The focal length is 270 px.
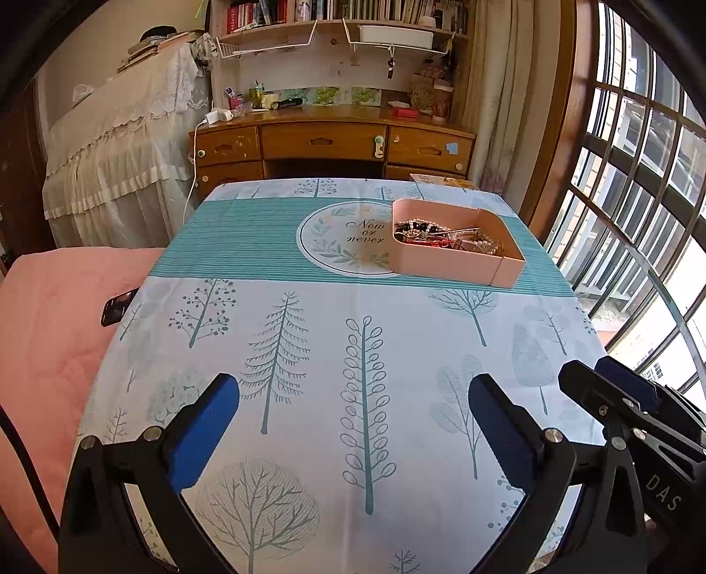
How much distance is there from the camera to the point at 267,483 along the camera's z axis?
0.561 feet

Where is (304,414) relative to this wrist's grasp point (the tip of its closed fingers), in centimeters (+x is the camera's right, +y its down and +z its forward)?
(-3.9, 6.3, 8.4)

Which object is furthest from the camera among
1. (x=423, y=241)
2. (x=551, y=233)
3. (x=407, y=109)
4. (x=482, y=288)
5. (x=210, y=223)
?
(x=407, y=109)

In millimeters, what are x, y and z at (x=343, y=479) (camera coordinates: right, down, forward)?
(-6, 140, 177)

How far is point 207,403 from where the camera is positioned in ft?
0.275

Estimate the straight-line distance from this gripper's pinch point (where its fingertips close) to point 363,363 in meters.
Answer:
0.124

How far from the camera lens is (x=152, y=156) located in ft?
2.719

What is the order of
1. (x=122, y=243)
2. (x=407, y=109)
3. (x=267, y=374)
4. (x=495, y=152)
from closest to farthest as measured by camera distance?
(x=267, y=374) → (x=495, y=152) → (x=407, y=109) → (x=122, y=243)

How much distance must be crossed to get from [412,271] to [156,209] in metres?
1.291

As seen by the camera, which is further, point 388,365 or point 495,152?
point 495,152

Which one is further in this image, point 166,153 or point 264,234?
point 166,153

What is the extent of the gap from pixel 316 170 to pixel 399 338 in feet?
3.401

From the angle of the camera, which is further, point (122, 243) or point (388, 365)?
point (122, 243)

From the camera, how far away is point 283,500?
162 mm

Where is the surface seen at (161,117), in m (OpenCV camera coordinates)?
(-0.871, -0.835, 0.802)

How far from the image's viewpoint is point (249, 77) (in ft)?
3.490

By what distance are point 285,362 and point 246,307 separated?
0.089 m

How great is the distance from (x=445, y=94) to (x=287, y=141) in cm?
70.6

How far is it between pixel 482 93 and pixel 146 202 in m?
1.543

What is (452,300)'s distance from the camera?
1.020 feet

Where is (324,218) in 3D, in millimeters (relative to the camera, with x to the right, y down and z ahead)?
(-43, -133, 431)

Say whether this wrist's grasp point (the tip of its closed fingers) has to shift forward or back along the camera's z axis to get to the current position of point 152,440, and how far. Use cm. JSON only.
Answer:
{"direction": "back", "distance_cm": 7.1}

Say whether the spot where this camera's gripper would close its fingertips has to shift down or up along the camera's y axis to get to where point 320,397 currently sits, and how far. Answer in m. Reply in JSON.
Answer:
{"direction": "down", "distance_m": 0.051}

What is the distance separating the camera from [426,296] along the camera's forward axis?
1.032 feet

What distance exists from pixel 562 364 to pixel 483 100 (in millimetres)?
969

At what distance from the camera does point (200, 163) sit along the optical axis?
96.3 cm

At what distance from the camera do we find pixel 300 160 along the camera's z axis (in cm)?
106.8
